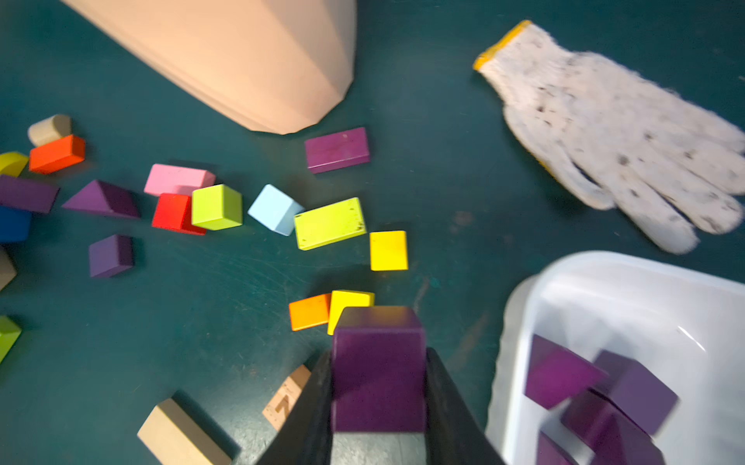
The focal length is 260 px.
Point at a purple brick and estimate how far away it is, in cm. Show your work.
Location: (378, 334)
Edges: (333, 369), (425, 369)
Size in pixels = 425 - 333 = 92 px
Real size ≈ 2.9 cm
Distance = focal length × real size / size in pixels = 260 × 2.9 / 92 = 8.2 cm
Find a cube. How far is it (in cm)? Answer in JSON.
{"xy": [215, 200], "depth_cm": 23.1}
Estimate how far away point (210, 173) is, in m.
0.26
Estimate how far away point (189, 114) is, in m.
0.29
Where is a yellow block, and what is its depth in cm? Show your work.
Location: (332, 223)
Edges: (296, 233), (362, 215)
Size in pixels = √((362 - 296)² + (233 - 215)²) = 68 px
Real size ≈ 6.0 cm
Distance = focal length × real size / size in pixels = 260 × 6.0 / 68 = 22.9 cm
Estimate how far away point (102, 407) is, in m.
0.23
